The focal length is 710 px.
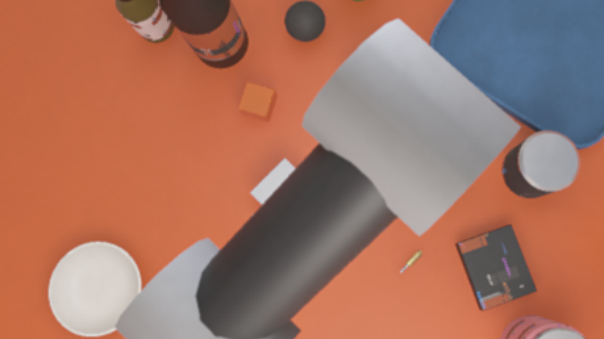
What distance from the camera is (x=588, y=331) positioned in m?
0.906

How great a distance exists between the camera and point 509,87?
0.950 meters

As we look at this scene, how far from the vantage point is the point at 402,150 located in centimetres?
30.7

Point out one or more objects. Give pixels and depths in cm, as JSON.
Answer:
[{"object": "ball", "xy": [304, 21], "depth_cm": 92.9}, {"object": "block", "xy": [258, 101], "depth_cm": 93.7}]

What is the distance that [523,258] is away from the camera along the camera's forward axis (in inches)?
35.31

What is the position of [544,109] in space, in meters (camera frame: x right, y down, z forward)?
(0.332, -0.082, 0.943)

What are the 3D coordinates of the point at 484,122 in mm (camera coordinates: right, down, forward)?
(81, -21, 307)

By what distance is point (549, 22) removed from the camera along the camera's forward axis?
95.7cm

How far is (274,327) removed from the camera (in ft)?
1.268

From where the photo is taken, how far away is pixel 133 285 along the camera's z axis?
3.108ft

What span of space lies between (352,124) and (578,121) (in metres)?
0.719

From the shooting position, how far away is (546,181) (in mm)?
825
